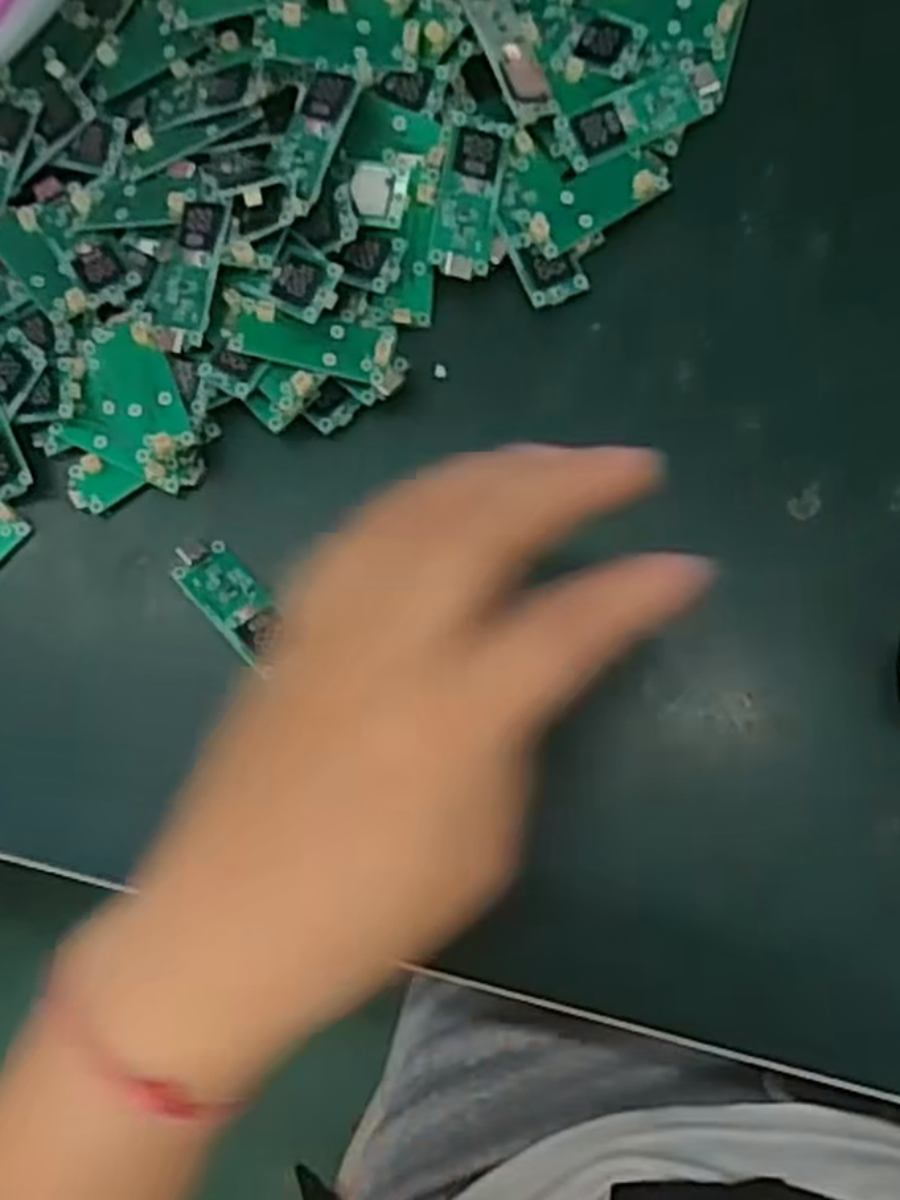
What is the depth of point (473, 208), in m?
0.319
